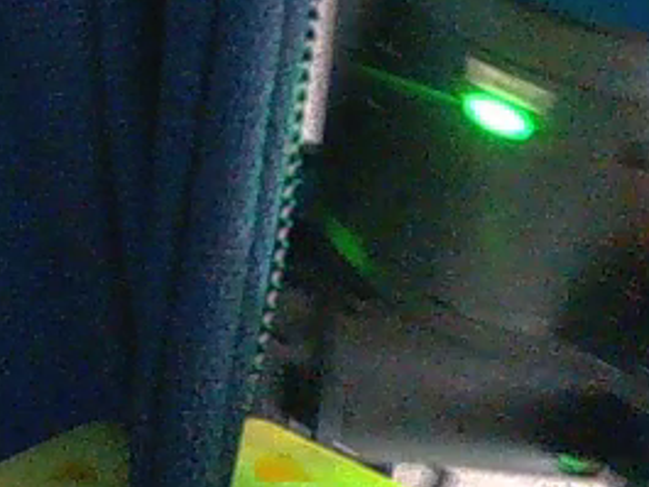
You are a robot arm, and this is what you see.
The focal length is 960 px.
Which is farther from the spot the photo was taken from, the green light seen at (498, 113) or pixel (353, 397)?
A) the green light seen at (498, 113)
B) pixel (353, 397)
B) pixel (353, 397)

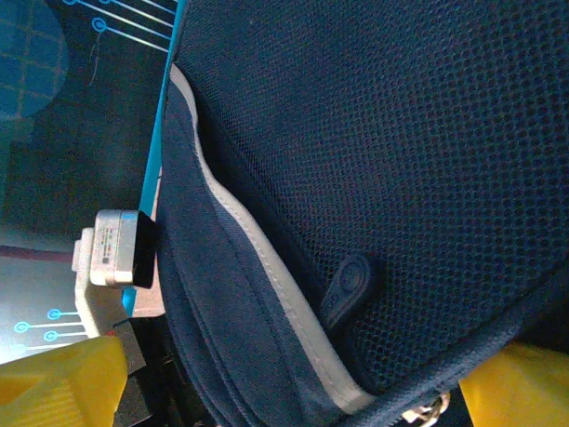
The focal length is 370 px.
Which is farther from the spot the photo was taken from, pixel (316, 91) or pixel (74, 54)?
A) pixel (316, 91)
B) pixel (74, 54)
B) pixel (74, 54)

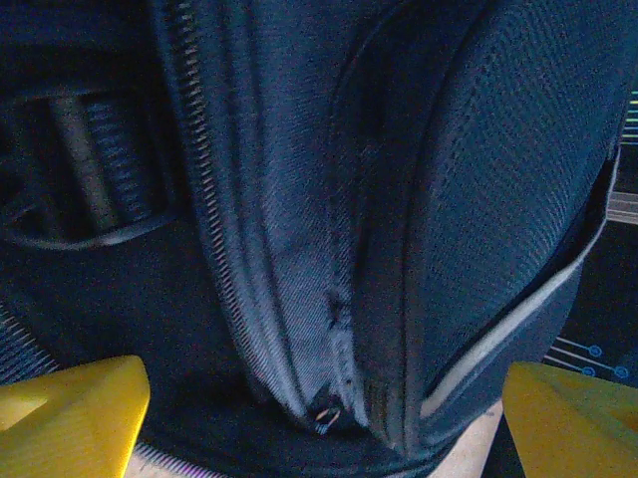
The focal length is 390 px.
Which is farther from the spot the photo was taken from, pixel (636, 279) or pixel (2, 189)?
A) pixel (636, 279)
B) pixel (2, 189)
A) pixel (636, 279)

